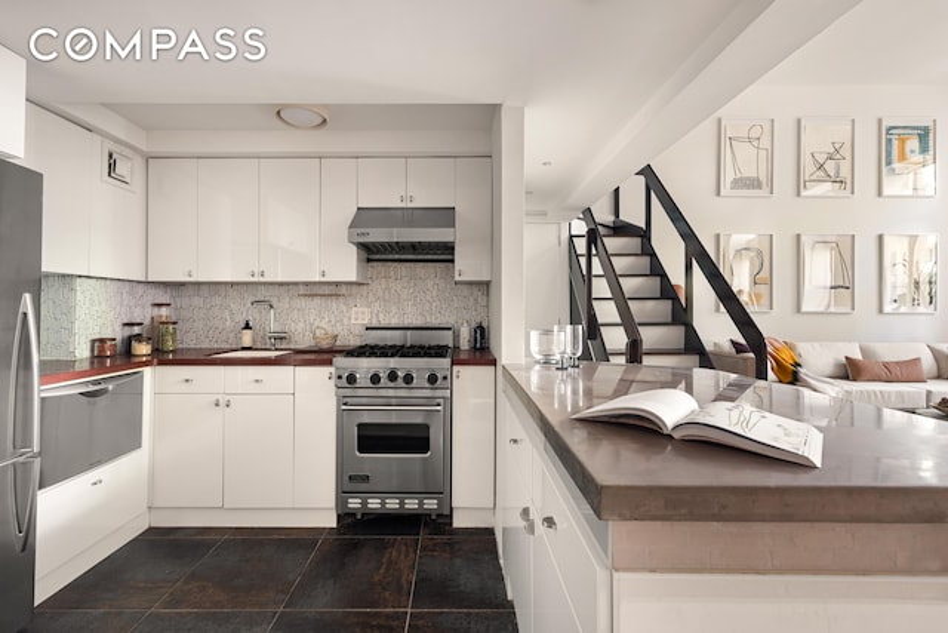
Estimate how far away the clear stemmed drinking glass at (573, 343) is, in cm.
213.7
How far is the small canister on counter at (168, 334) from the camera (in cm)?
347.7
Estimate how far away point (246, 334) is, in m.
3.62
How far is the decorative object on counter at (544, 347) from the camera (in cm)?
222.5
